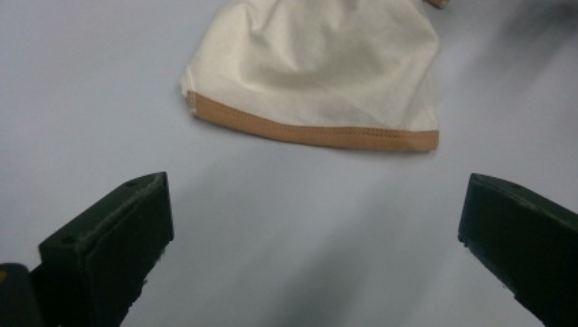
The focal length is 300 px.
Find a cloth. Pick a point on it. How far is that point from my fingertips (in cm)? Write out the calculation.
Where the fingertips would meet: pixel (314, 183), depth ≈ 11.4 cm
Cloth: pixel (321, 61), depth ≈ 16.6 cm
Forward = object depth - fingertip depth = 16.6 - 11.4 = 5.2 cm
Right of the fingertips ≈ 0.8 cm
Down from the fingertips ≈ -6.5 cm
Distance = sqrt(forward^2 + right^2 + down^2) = sqrt(5.2^2 + 0.8^2 + (-6.5)^2) = 8.4 cm
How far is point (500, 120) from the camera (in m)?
0.192
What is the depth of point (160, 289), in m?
0.130
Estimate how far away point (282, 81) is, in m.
0.176
